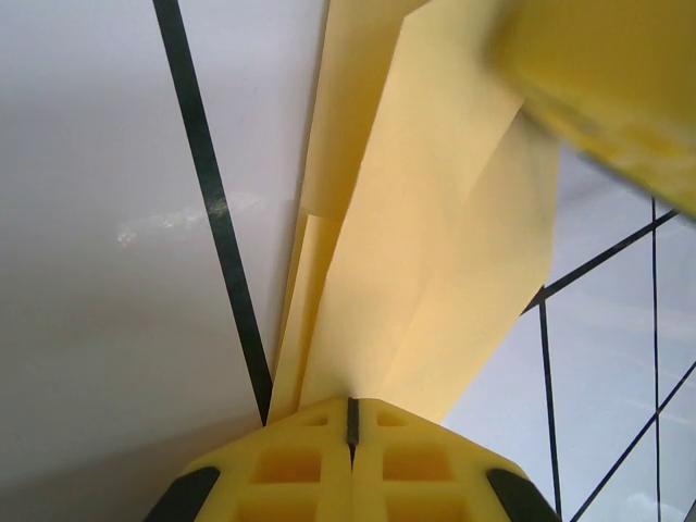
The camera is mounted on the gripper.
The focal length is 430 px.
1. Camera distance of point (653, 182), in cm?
9.0 cm from the camera.
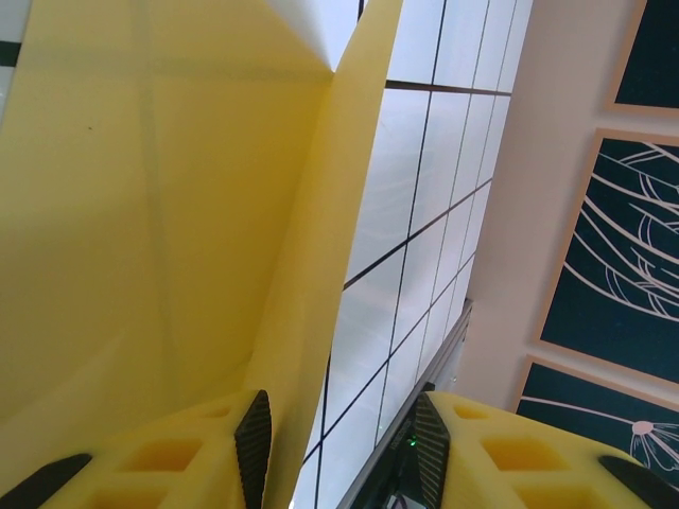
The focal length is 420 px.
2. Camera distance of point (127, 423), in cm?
11.7 cm from the camera.
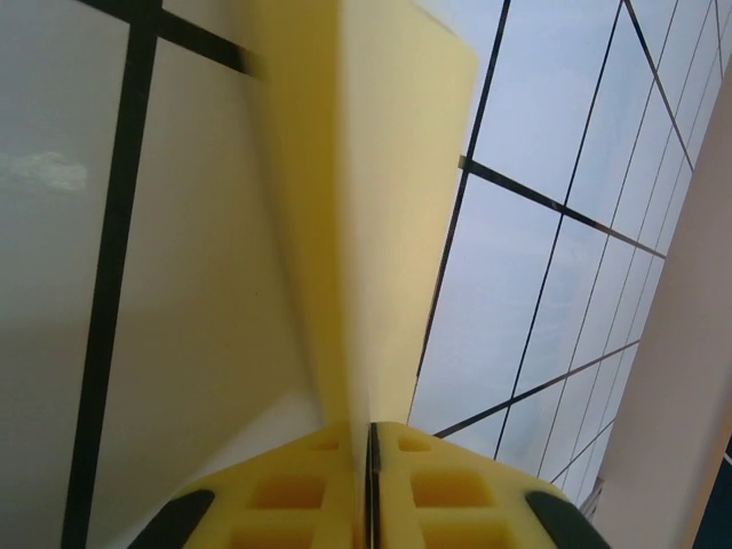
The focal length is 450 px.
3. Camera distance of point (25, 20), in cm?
5.6 cm from the camera.
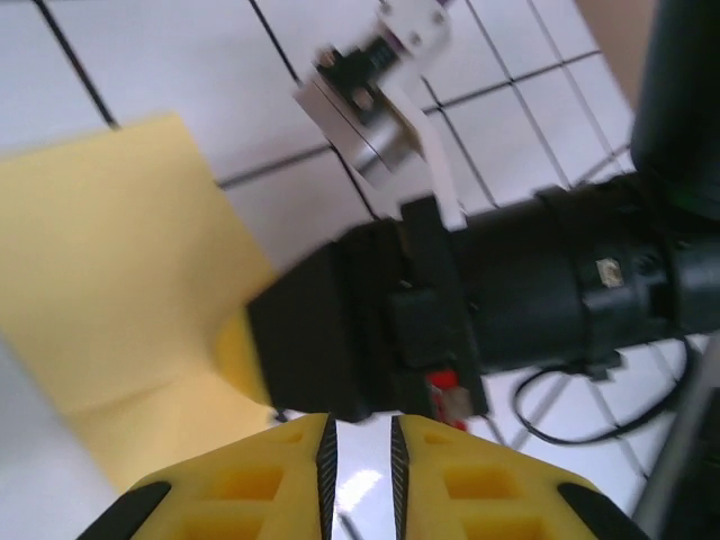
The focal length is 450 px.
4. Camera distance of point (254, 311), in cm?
14.9 cm from the camera.
